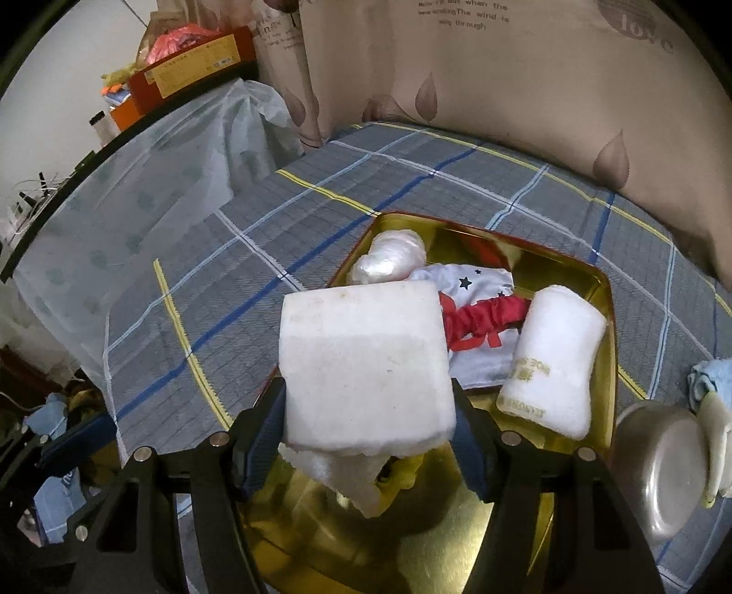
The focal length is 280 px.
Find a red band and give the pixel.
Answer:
[476,320]

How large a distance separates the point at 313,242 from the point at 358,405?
7.81 inches

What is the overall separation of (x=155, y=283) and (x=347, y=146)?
337 millimetres

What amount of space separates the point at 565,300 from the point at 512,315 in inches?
1.39

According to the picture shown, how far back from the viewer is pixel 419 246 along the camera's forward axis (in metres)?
0.17

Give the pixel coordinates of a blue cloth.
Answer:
(709, 375)

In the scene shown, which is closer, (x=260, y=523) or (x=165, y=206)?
(x=260, y=523)

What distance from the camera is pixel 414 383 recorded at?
9.9cm

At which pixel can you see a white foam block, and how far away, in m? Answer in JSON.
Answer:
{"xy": [364, 366], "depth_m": 0.104}

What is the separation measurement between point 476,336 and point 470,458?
3.74 inches

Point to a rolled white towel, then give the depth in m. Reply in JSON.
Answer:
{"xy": [551, 361], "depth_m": 0.125}

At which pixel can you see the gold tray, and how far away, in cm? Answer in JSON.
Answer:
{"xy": [605, 293], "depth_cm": 13.4}

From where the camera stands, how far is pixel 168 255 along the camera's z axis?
11.92 inches

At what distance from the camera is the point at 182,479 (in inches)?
2.30

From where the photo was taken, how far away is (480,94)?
0.906 feet

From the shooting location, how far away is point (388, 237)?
173 millimetres

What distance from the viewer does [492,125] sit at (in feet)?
1.00

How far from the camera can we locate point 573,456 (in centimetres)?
6.0

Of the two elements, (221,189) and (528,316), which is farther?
(221,189)

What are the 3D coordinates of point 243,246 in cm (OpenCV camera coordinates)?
(-13.0, -6.7, 27.7)

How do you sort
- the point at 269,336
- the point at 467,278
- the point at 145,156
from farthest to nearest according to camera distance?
the point at 145,156 → the point at 269,336 → the point at 467,278

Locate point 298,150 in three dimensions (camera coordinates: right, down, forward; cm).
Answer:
(-19.6, -47.0, 71.9)

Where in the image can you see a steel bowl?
(664, 471)
